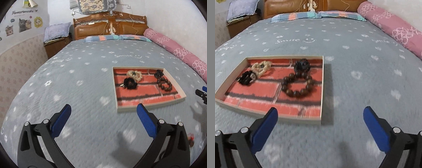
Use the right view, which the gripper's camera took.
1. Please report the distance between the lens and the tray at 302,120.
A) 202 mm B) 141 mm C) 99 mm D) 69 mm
A)
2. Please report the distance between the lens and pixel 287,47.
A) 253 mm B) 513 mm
B)
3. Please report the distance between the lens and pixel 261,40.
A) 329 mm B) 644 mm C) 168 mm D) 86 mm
B)
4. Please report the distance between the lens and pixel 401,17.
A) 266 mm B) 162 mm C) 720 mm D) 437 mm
C)
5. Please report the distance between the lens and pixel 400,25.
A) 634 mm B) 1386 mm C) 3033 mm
A)
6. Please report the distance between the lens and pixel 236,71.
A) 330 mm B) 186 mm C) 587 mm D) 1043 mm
A)
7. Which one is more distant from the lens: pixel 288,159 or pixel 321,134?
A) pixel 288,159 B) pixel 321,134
B)
